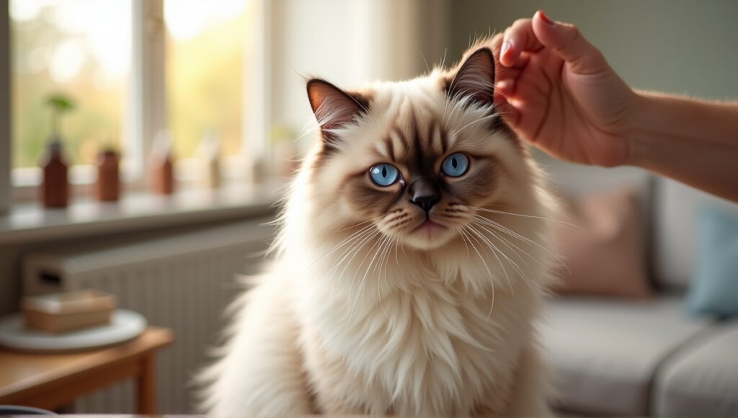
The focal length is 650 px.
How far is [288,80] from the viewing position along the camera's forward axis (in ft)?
12.6

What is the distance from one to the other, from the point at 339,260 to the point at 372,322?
13cm

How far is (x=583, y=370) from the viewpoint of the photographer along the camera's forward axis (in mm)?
2488

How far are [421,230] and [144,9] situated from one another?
7.32 ft

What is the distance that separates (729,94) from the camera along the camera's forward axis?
3479 mm

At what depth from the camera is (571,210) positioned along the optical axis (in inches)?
130

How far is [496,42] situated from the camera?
137 centimetres

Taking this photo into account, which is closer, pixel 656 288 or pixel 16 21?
pixel 16 21

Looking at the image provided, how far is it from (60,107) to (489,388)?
1878 mm

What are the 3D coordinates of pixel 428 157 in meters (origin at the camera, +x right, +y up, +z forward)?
(0.11, 0.09, 1.15)

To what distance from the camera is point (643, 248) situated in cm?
333

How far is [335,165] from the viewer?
4.03 feet

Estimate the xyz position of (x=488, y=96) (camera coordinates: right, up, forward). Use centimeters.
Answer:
(23, 21, 123)

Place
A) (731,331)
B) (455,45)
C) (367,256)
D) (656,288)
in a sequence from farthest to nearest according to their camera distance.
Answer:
1. (455,45)
2. (656,288)
3. (731,331)
4. (367,256)

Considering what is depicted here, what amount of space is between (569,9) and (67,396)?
84.9 inches

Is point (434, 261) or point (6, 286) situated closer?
point (434, 261)

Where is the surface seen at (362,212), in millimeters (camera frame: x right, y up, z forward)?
(-12, -6, 1167)

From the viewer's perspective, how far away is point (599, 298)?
3123 millimetres

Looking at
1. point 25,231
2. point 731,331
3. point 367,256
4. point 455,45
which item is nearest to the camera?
point 367,256

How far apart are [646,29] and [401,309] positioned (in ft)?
9.42

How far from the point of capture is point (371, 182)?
3.87 feet

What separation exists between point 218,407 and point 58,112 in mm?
1476

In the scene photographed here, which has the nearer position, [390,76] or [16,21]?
[16,21]
